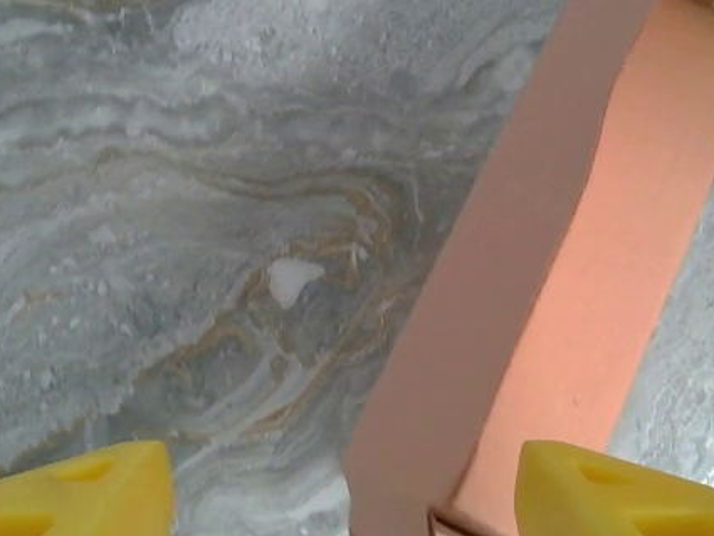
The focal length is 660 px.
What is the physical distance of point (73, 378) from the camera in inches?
9.42

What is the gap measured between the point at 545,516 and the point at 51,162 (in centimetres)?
24.2

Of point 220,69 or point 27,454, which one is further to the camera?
point 220,69

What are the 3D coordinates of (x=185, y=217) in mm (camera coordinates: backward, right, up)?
(-258, -68, 20)

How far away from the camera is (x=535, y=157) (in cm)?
14.8

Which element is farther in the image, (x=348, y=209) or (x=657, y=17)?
(x=348, y=209)

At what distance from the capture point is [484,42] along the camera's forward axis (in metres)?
0.287

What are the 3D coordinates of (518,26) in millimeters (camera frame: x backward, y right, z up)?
(-290, 72, 108)

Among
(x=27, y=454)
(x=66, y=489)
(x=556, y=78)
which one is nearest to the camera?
(x=66, y=489)

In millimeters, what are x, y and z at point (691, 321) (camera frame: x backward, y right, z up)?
(-259, 129, -20)

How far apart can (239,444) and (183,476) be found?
0.86 inches

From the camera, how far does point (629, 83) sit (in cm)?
15.4

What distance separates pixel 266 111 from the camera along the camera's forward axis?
0.272 meters

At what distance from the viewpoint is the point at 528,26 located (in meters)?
0.290

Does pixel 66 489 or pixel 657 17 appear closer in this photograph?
pixel 66 489

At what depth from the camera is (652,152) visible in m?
0.157

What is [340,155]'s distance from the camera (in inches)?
10.58

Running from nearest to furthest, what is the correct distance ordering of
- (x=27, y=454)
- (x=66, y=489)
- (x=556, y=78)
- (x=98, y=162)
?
(x=66, y=489)
(x=556, y=78)
(x=27, y=454)
(x=98, y=162)

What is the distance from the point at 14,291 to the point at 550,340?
20.1 centimetres

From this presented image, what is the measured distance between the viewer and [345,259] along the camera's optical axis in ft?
0.844

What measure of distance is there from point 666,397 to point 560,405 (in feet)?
0.434

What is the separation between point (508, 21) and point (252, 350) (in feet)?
0.597

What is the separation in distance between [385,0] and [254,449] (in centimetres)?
19.8
